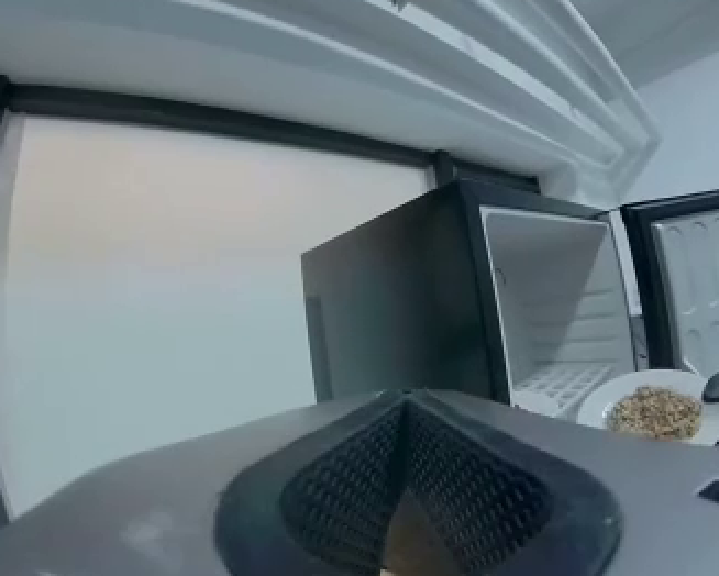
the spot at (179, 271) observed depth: 86.9 cm.
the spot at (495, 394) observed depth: 24.9 cm.
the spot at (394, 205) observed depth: 129.2 cm.
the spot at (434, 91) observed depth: 107.9 cm.
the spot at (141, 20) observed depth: 56.9 cm.
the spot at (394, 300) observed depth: 33.7 cm.
